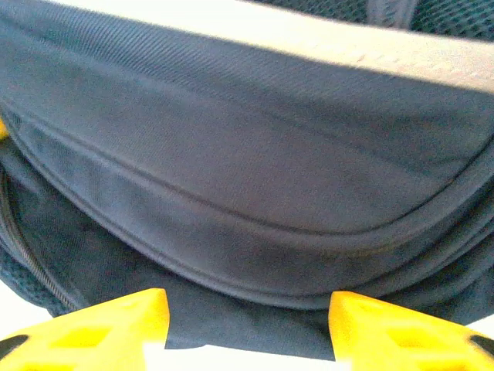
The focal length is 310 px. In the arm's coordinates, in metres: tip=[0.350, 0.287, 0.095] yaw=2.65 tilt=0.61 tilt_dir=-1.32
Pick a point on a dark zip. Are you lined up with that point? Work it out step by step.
Dark zip: pixel (12, 239)
Going straight down, the gripper lands at: (282, 275)
Gap right in the image ≈ -0.130 m
Gap up in the image ≈ 0.009 m
Image right, in the arm's axes = (cos(yaw), sin(yaw)) = (cos(2.65), sin(2.65)) = (-0.882, 0.472)
Image up, in the arm's axes = (-sin(yaw), cos(yaw)) = (-0.472, -0.882)
Move = gap right * image right + gap up * image up = -0.130 * (-0.882, 0.472) + 0.009 * (-0.472, -0.882) = (0.110, -0.069) m
Goal = tip + move = (0.350, 0.287) + (0.110, -0.069) = (0.460, 0.218) m
Length of the move = sqrt(0.110^2 + (-0.069)^2) = 0.130 m
Lined up (within 0.02 m)? 0.130 >= 0.02, so no
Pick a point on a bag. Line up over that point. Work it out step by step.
Bag: pixel (249, 158)
Going straight down, the gripper lands at: (282, 275)
Gap right in the image ≈ -0.005 m
Gap up in the image ≈ 0.045 m
Image right, in the arm's axes = (cos(yaw), sin(yaw)) = (cos(2.65), sin(2.65)) = (-0.882, 0.472)
Image up, in the arm's axes = (-sin(yaw), cos(yaw)) = (-0.472, -0.882)
Move = gap right * image right + gap up * image up = -0.005 * (-0.882, 0.472) + 0.045 * (-0.472, -0.882) = (-0.017, -0.042) m
Goal = tip + move = (0.350, 0.287) + (-0.017, -0.042) = (0.333, 0.245) m
Length of the move = sqrt((-0.017)^2 + (-0.042)^2) = 0.045 m
Lined up to begin with (within 0.02 m)? 0.045 >= 0.02, so no
